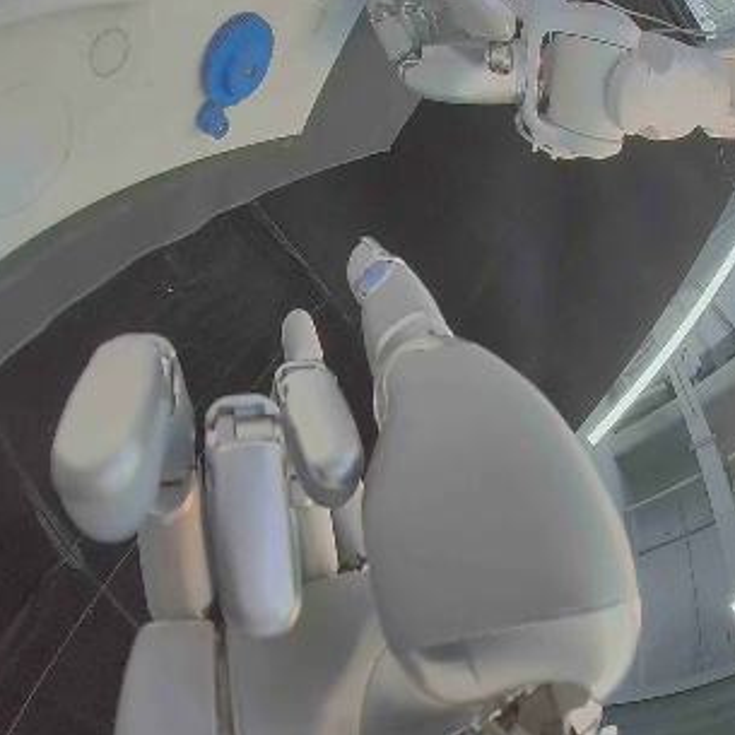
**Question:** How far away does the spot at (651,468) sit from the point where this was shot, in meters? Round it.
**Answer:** about 2.09 meters

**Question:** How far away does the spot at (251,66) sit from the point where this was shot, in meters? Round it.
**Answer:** about 0.19 meters

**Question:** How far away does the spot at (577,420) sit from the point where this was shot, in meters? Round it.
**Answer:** about 1.08 meters

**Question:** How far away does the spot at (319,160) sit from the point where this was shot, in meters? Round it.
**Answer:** about 0.47 meters

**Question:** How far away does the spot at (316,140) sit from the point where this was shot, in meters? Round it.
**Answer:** about 0.42 meters

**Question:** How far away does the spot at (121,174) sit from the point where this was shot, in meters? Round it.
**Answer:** about 0.18 meters

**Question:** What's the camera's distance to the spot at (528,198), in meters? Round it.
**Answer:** about 0.85 meters

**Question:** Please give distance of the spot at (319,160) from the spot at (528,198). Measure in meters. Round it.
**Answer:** about 0.70 meters

